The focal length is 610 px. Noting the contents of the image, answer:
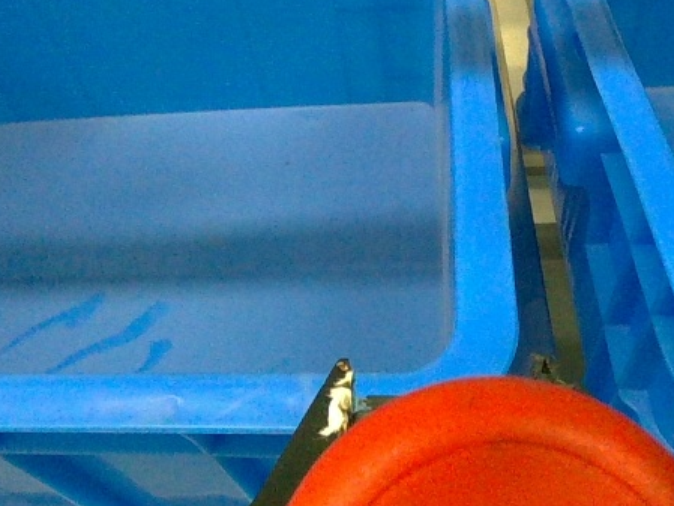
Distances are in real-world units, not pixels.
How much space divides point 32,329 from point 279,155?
18.6cm

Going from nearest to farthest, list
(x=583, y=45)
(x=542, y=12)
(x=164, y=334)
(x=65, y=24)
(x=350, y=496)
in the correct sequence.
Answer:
(x=350, y=496)
(x=583, y=45)
(x=542, y=12)
(x=164, y=334)
(x=65, y=24)

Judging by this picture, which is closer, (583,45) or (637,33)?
(583,45)

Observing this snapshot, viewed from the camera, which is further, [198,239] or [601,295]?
[198,239]

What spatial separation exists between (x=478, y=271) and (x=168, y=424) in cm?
8.1

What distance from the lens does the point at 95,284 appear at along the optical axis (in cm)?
38.6

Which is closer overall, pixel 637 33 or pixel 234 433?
pixel 234 433

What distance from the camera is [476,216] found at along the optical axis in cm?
16.4

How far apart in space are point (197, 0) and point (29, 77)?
150 millimetres

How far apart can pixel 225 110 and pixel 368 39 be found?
0.407 feet

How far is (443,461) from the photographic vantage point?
65 mm

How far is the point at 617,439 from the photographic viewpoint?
64 millimetres

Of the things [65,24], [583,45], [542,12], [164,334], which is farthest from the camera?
[65,24]

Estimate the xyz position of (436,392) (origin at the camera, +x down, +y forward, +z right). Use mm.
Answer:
(17, 71, 12)

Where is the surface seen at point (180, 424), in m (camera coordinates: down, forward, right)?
(0.038, 0.138, -0.034)

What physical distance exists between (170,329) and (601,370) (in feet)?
0.766

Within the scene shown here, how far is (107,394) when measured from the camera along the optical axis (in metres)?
0.146

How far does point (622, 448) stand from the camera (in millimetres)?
63

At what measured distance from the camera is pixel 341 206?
0.390 m

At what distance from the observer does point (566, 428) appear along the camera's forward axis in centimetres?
6.5

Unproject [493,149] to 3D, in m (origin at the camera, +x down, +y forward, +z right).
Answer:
(-0.031, 0.181, 0.048)

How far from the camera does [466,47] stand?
217mm

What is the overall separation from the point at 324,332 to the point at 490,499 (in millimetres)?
277
